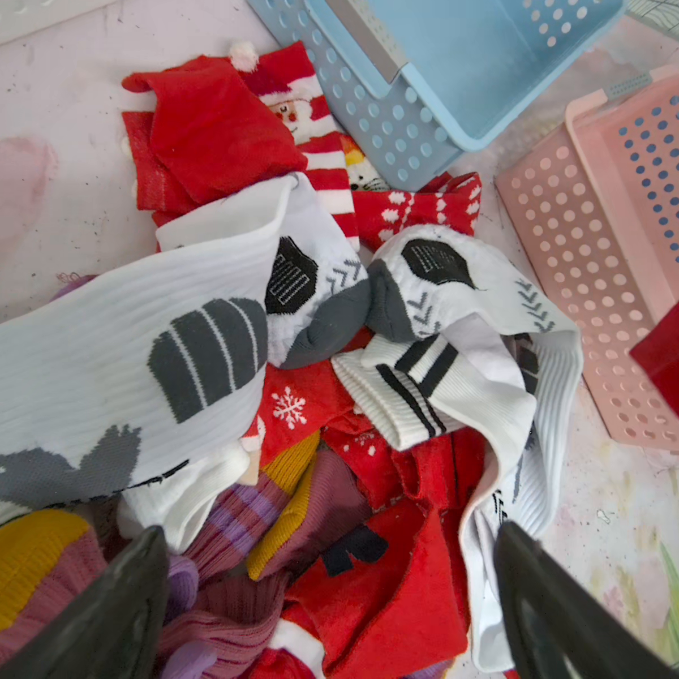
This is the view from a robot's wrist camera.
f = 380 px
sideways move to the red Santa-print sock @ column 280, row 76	3.6 centimeters left
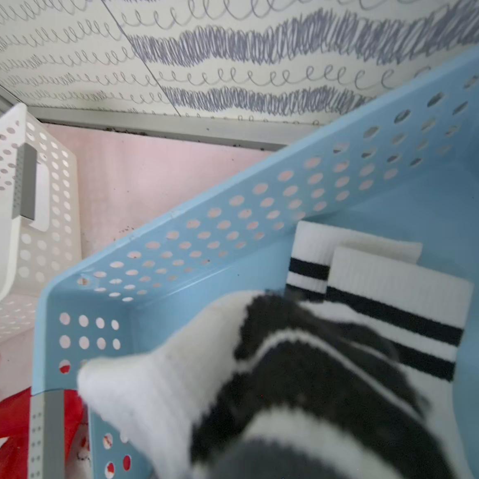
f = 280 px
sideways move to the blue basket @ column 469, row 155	16.0 centimeters right
